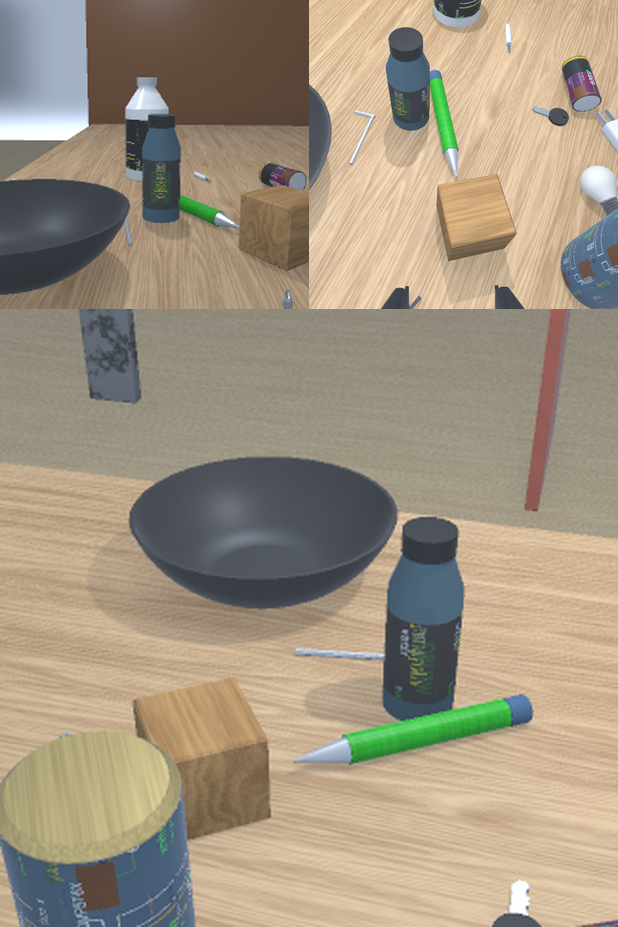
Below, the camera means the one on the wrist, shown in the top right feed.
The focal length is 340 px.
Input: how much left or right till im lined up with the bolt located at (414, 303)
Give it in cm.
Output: Just about 3.0 centimeters left.
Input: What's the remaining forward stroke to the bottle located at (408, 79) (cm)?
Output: 21.9 centimeters in the pointing direction.
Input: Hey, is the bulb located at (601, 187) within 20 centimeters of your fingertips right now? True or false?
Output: False
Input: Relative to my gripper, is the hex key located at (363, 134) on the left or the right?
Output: For the hex key located at (363, 134), it's left.
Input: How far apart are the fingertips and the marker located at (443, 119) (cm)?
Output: I'd put it at 28.5 centimeters.
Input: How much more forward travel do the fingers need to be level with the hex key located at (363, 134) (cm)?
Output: 27.8 centimeters or so.
